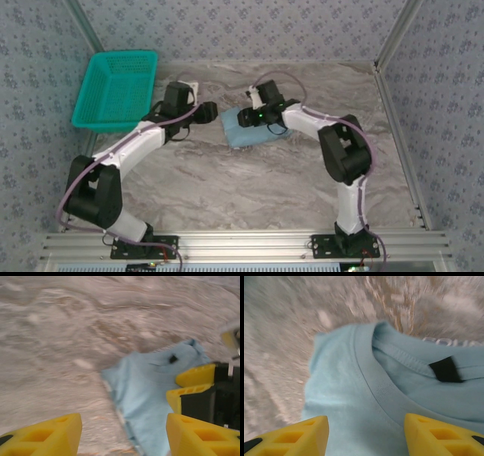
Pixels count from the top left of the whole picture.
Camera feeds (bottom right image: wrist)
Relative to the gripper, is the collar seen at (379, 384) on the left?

No

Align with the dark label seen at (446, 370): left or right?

right

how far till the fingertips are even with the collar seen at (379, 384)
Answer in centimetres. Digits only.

3.1

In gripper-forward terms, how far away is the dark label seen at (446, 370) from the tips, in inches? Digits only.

1.1

